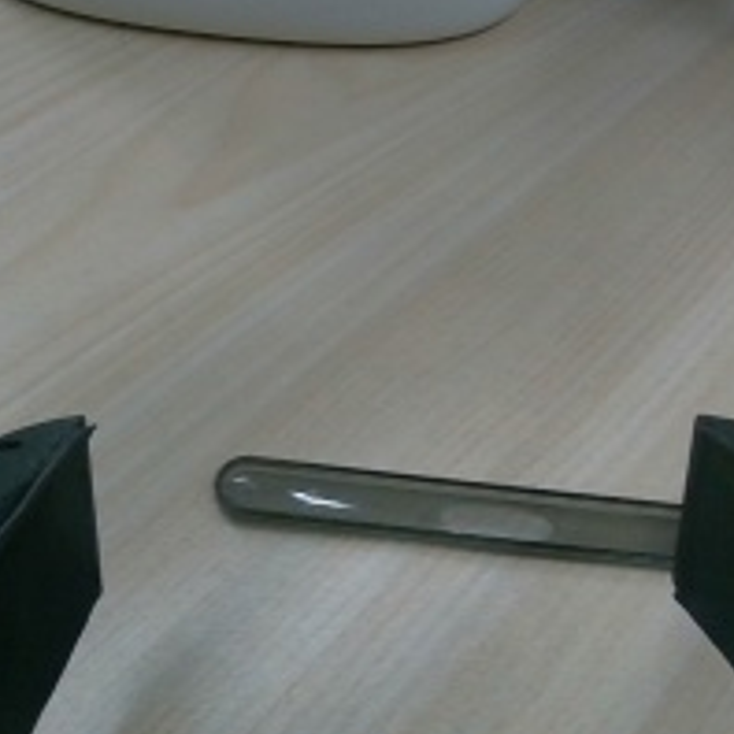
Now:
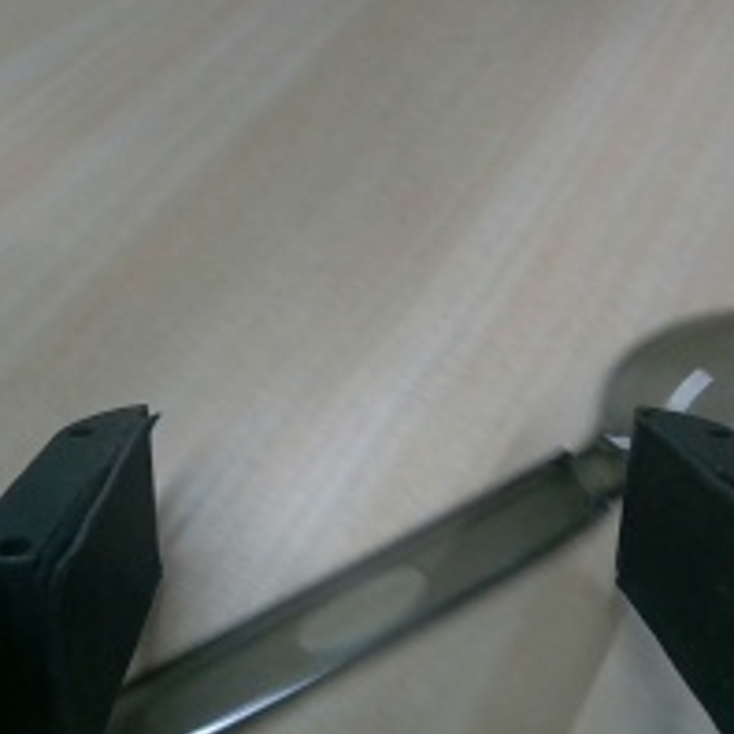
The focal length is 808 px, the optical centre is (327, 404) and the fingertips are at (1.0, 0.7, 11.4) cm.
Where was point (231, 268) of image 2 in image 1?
[439, 363]
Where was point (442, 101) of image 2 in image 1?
[632, 246]
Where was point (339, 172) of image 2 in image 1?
[536, 295]
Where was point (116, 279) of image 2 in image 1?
[345, 359]
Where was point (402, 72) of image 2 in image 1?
[598, 217]
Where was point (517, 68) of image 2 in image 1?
[701, 224]
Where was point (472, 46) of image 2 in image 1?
[663, 201]
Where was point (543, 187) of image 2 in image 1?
[716, 329]
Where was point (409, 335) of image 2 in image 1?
[585, 439]
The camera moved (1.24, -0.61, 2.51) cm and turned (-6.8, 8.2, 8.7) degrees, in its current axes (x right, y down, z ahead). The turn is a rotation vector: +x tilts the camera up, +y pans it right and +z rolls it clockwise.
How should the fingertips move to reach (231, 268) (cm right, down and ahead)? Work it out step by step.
Match in image 1: (439, 363)
Lens distortion: small
Corrected for the turn = (439, 363) rotated by (6.8, -8.2, -8.7) degrees = (309, 259)
Parallax in x = 309 - 231 = 78 px
Pixels from centre = 309 - 327 = -18 px
Depth = (focal length * move right - pixels from centre * move ahead) / parallax = (808 * 1.24 - (-18) * 2.51) / 78 = (1001.92 - (-45.18)) / 78 = 1047.1 / 78 = 13.4 cm
Right of the camera = (x - centre x) * depth / focal length = (231 - 327) * 13.4 / 808 = -1.6 cm
Down from the camera = (y - centre y) * depth / focal length = (268 - 404) * 13.4 / 808 = -2.3 cm
Offset = (right, down, depth) - fingertips = (-1.6, -2.3, 13.4) - (1.0, 0.7, 11.4) = (-2.6, -3.0, 2.0) cm
Between the fingers? no
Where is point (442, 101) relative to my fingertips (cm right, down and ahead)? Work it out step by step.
Match in image 1: (632, 246)
Lens distortion: small
Corrected for the turn = (632, 246) rotated by (6.8, -8.2, -8.7) degrees = (480, 116)
Parallax in x = 480 - 442 = 38 px
Pixels from centre = 480 - 327 = 153 px
Depth = (focal length * move right - pixels from centre * move ahead) / parallax = (808 * 1.24 - 153 * 2.51) / 38 = (1001.92 - 384.03) / 38 = 617.89 / 38 = 16.3 cm
Right of the camera = (x - centre x) * depth / focal length = (442 - 327) * 16.3 / 808 = 2.3 cm
Down from the camera = (y - centre y) * depth / focal length = (101 - 404) * 16.3 / 808 = -6.1 cm
Offset = (right, down, depth) - fingertips = (2.3, -6.1, 16.3) - (1.0, 0.7, 11.4) = (1.3, -6.8, 4.9) cm
Between the fingers? no
